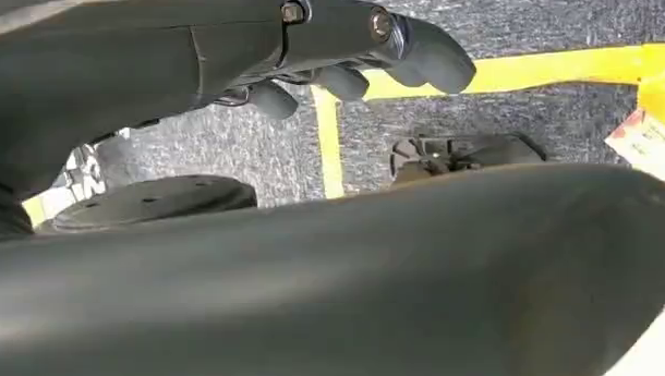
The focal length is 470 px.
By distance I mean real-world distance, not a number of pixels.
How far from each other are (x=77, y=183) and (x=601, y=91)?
4.636 ft

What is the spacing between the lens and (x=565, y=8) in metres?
0.56

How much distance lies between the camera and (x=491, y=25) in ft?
2.04

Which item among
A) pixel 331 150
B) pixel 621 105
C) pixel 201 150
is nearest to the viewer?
pixel 621 105

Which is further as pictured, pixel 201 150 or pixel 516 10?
pixel 201 150

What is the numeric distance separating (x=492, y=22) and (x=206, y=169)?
76.2 centimetres

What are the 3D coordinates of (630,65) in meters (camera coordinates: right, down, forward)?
(0.344, -0.141, 0.529)

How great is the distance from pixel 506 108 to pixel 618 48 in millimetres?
149

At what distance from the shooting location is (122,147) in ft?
4.57

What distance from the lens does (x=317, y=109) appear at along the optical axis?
0.87m

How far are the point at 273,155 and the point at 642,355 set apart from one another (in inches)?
28.30

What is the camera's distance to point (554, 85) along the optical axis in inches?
23.18

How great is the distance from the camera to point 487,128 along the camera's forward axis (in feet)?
2.17

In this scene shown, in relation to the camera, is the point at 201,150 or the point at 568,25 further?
the point at 201,150

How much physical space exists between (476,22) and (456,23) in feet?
0.10

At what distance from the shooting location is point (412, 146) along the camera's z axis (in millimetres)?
735

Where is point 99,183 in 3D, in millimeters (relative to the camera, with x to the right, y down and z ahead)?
(-730, -13, 1479)

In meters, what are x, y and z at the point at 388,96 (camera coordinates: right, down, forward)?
(0.091, -0.147, 0.757)

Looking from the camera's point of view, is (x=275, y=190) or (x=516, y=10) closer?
(x=516, y=10)

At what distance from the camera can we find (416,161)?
2.346 feet

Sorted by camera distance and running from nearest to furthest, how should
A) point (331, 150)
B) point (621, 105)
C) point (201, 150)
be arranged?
point (621, 105)
point (331, 150)
point (201, 150)

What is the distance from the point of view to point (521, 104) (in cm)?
62.1

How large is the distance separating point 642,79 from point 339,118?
0.46 metres
